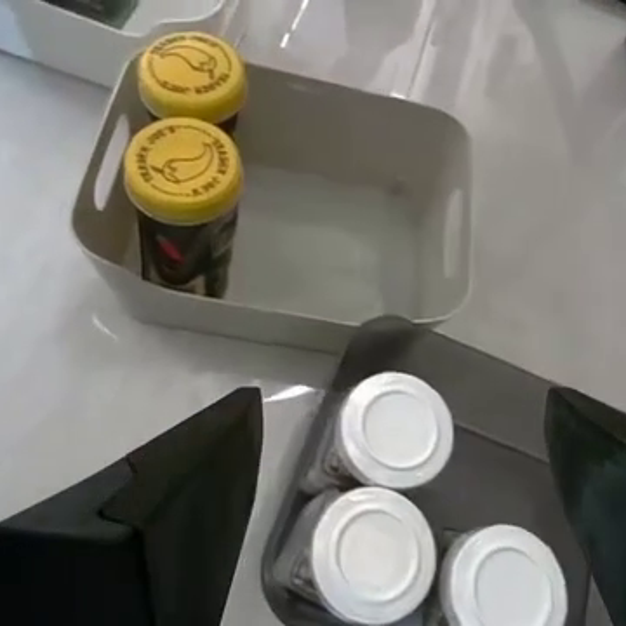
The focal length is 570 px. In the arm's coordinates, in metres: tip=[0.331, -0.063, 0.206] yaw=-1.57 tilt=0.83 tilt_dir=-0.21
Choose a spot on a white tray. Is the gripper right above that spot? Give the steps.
White tray: pixel (352, 240)
Where the gripper would land: (324, 499)
Gap right in the image ≈ 0.030 m
Gap up in the image ≈ 0.179 m
Image right, in the arm's axes = (cos(yaw), sin(yaw)) = (cos(-1.57), sin(-1.57)) = (0.001, -1.000)
Image up, in the arm's axes = (-sin(yaw), cos(yaw)) = (1.000, 0.001)
Move = gap right × image right + gap up × image up = 0.030 × (0.001, -1.000) + 0.179 × (1.000, 0.001) = (0.179, -0.030) m
New position = tip + move = (0.331, -0.063) + (0.179, -0.030) = (0.510, -0.093) m
Length of the move = √(0.179² + (-0.030)²) = 0.181 m
Lined up (within 0.02 m)? 0.181 ≥ 0.02, so no
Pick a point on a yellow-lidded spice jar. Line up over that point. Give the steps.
Yellow-lidded spice jar: pixel (183, 166)
Where the gripper would land: (324, 499)
Gap right in the image ≈ -0.066 m
Gap up in the image ≈ 0.133 m
Image right, in the arm's axes = (cos(yaw), sin(yaw)) = (cos(-1.57), sin(-1.57)) = (0.001, -1.000)
Image up, in the arm's axes = (-sin(yaw), cos(yaw)) = (1.000, 0.001)
Move = gap right × image right + gap up × image up = -0.066 × (0.001, -1.000) + 0.133 × (1.000, 0.001) = (0.133, 0.066) m
New position = tip + move = (0.331, -0.063) + (0.133, 0.066) = (0.464, 0.003) m
Length of the move = √(0.133² + 0.066²) = 0.148 m
Lined up before the move (within 0.02 m)? 0.148 ≥ 0.02, so no
